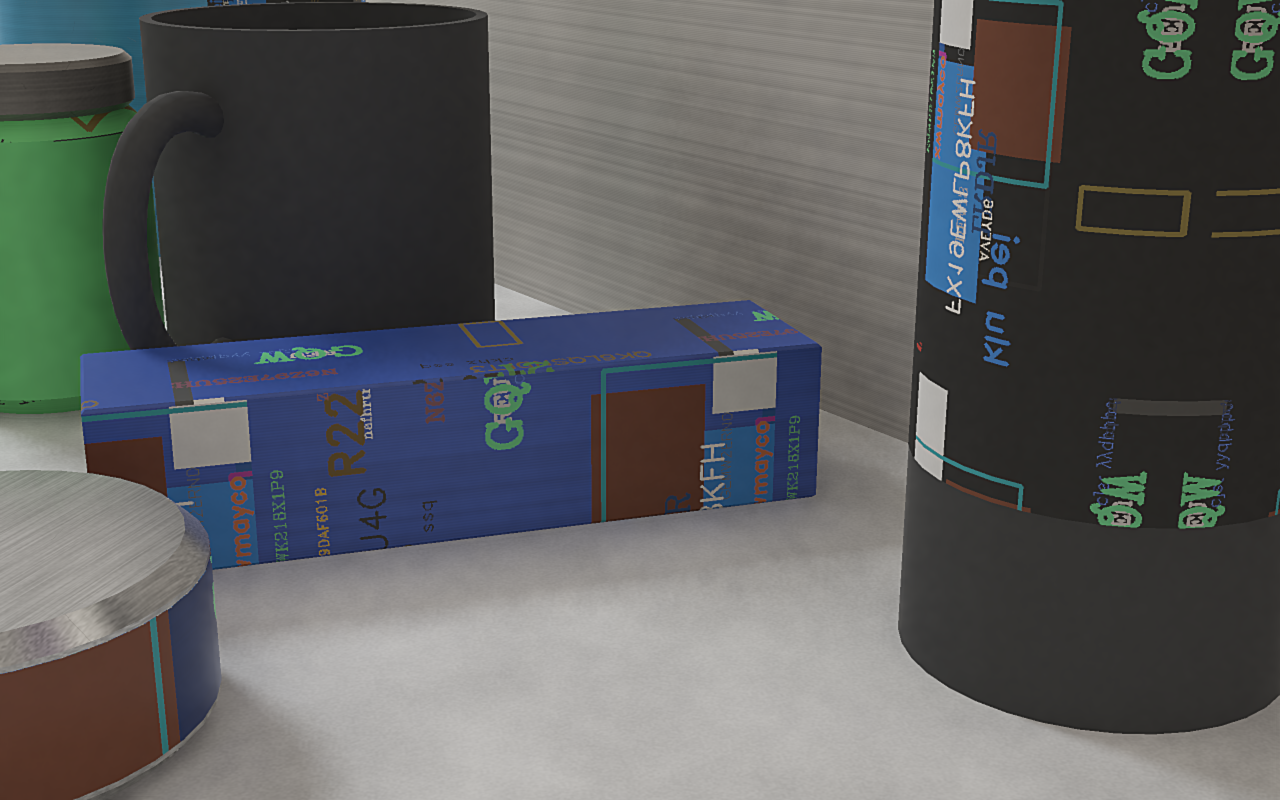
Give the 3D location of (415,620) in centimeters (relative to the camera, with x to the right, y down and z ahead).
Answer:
(-4.6, 4.6, 33.5)

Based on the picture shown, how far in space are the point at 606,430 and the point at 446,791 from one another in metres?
0.12

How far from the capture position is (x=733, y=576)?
356mm

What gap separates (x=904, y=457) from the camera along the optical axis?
42.9cm

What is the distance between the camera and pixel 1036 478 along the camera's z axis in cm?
28.3

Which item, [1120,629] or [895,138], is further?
[895,138]

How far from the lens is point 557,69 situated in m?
0.55

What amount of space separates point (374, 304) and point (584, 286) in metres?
0.15

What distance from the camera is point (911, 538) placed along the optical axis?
12.45 inches

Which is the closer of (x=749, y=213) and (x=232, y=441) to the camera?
(x=232, y=441)

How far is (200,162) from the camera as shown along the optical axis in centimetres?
40.7

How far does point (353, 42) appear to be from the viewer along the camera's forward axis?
0.40m

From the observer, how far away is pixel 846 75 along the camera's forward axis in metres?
0.43

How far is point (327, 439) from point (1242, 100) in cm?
20.0

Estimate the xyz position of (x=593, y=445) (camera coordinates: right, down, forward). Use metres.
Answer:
(-0.011, 0.011, 0.378)

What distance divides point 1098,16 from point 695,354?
146 millimetres

